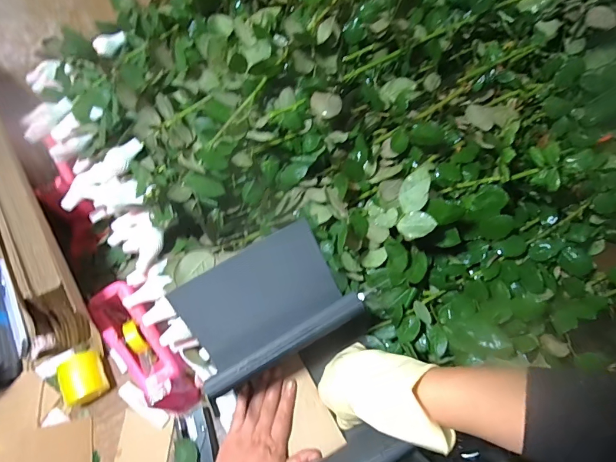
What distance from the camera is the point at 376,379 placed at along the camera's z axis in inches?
17.15

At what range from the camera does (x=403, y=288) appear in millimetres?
563

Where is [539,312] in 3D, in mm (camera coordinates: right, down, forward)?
(322, 113, 515)

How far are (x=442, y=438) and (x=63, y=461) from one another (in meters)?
0.55

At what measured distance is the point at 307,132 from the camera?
59.1 centimetres

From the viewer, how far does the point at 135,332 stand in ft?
1.77

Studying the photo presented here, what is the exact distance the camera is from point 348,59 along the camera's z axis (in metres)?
0.64

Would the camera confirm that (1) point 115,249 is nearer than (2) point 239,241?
No

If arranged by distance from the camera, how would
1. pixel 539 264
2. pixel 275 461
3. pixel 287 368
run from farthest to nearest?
pixel 539 264, pixel 287 368, pixel 275 461

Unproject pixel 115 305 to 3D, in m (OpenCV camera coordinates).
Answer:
(-0.290, 0.112, 0.556)

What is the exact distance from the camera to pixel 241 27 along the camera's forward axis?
2.052 ft

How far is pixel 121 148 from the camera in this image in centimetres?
55.9

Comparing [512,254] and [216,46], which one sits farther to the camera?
[512,254]

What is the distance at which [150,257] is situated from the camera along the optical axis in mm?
556

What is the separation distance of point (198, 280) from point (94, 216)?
27.4cm

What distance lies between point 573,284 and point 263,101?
58.9 cm

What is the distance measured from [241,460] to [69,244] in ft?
1.50

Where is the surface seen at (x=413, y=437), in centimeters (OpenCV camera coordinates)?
(11.1, 21.7, 38.8)

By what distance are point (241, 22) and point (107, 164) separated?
13.00 inches

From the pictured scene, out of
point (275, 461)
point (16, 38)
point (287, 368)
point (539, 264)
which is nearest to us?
point (275, 461)

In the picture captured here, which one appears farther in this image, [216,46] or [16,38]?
[16,38]

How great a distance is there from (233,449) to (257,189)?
0.37 meters

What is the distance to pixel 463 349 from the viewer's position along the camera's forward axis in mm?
544
